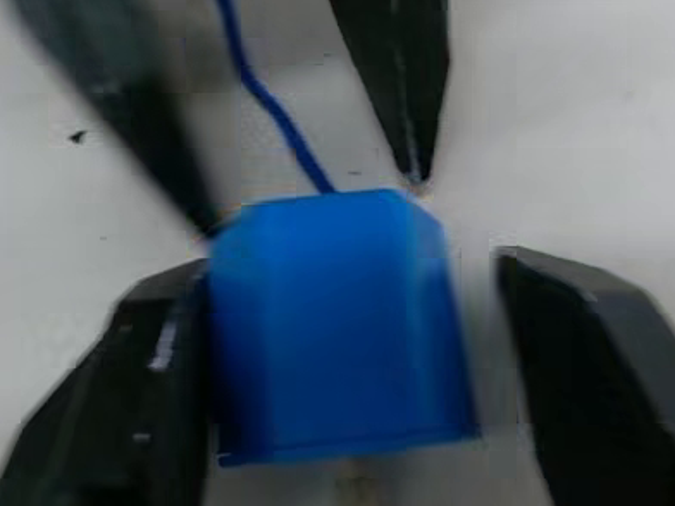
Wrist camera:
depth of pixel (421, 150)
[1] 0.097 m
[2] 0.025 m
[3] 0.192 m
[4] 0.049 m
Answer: 1
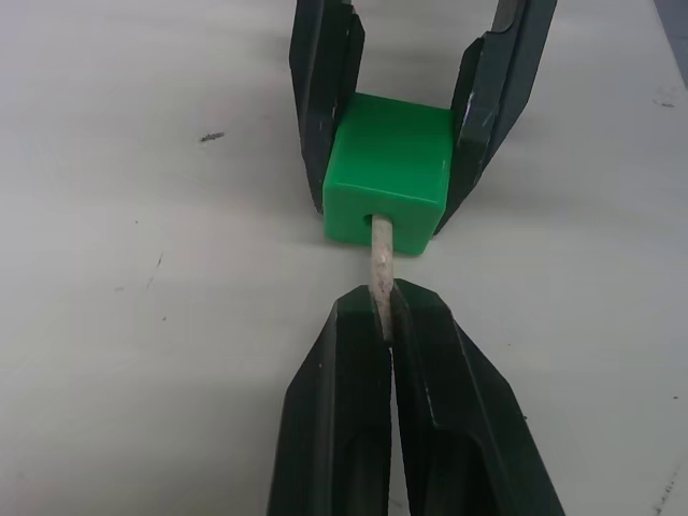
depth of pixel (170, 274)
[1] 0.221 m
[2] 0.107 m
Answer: 2
